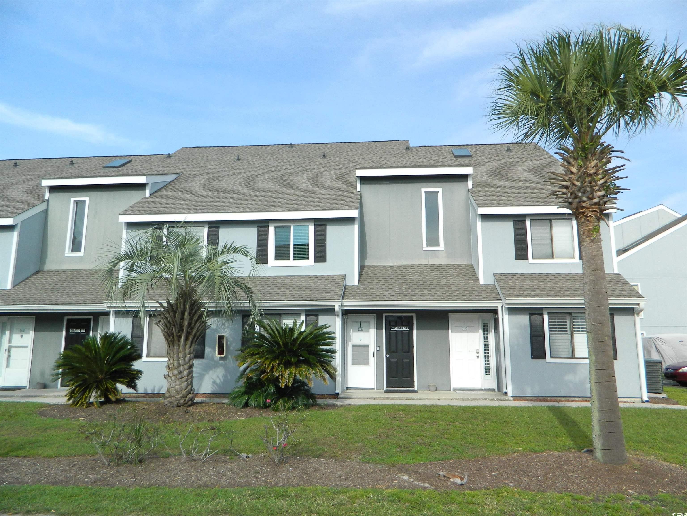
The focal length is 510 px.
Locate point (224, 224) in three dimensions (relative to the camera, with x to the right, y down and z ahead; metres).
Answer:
(-3.73, -1.05, 16.00)

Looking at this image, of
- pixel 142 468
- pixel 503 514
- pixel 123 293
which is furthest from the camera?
pixel 123 293

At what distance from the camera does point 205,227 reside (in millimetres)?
16078

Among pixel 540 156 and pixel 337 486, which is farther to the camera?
pixel 540 156

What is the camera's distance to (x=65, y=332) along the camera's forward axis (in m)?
16.1

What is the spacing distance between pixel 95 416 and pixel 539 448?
9094 millimetres

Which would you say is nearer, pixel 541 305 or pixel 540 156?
pixel 541 305

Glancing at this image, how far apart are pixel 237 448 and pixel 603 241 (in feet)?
38.7

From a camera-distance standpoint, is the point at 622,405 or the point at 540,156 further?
the point at 540,156

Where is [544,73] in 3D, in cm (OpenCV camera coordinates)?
(332, -304, 840)

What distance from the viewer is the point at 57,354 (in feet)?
52.7

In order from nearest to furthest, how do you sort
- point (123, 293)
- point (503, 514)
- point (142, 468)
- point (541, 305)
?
point (503, 514), point (142, 468), point (123, 293), point (541, 305)

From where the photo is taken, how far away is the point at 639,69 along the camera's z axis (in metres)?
7.98

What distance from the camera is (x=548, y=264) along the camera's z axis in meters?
14.9

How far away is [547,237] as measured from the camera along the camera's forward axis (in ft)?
49.4

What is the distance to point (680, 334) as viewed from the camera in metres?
22.5

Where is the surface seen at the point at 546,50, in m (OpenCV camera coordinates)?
(3.30, -3.37, 8.28)

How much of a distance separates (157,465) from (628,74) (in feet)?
30.7

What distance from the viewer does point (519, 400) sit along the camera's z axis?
44.1 feet

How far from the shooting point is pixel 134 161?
70.8ft

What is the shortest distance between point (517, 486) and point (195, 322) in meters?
7.88

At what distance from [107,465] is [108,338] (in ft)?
18.6

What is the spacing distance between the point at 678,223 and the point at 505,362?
16.3m
